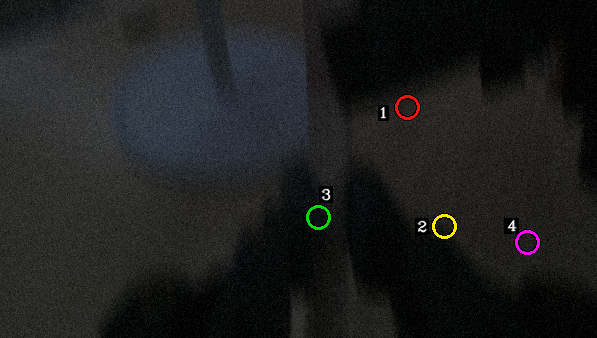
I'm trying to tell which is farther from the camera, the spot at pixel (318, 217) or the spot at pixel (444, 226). I think the spot at pixel (444, 226).
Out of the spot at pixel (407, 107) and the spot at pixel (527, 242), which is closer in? The nearer one is the spot at pixel (527, 242).
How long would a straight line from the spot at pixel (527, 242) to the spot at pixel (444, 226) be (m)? My estimate is 0.059 metres.
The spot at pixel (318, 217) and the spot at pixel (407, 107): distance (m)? Close to 0.246 metres.
